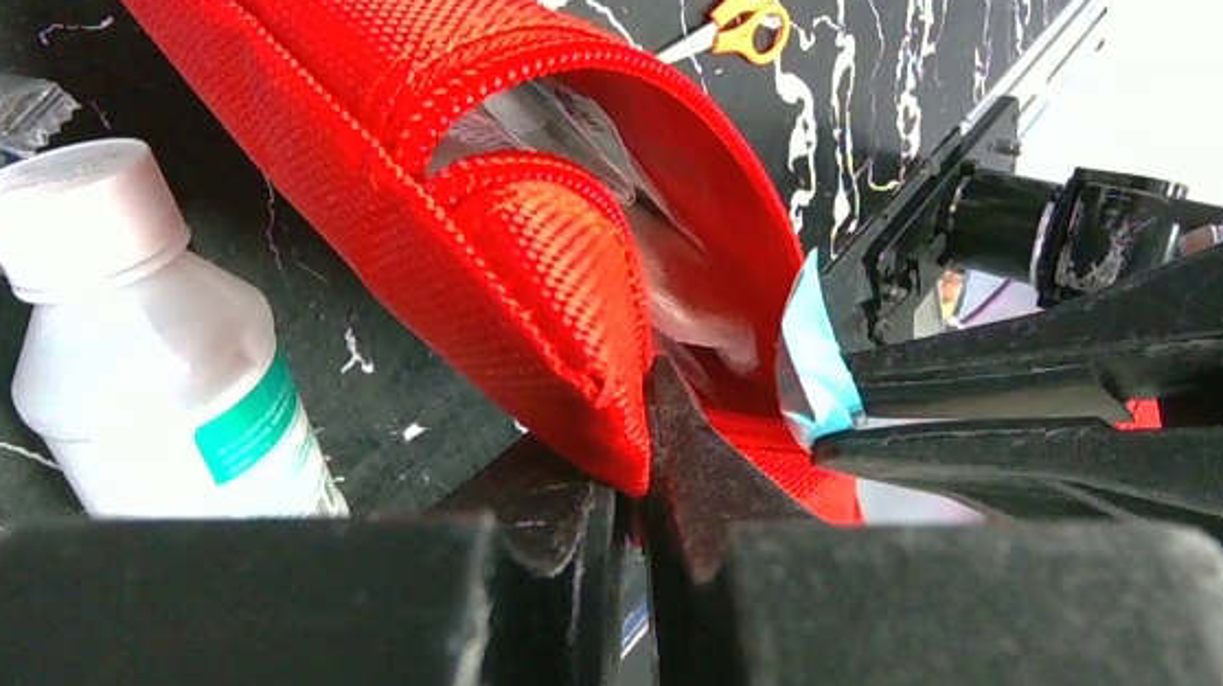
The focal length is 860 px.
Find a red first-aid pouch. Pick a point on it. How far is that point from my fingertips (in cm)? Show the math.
Where the fingertips would meet: pixel (633, 367), depth ≈ 14.9 cm
Red first-aid pouch: pixel (332, 42), depth ≈ 9.7 cm
Ahead = object depth − fingertip depth = 9.7 − 14.9 = -5.2 cm
Right of the fingertips ≈ -3.4 cm
Down from the fingertips ≈ -4.3 cm
Straight-line distance = √(ahead² + right² + down²) = √((-5.2)² + (-3.4)² + (-4.3)²) = 7.6 cm
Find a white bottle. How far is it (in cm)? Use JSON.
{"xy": [156, 389], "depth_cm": 14.9}
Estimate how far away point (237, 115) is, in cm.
11.0
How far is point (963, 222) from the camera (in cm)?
51.0
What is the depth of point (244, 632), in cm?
3.1
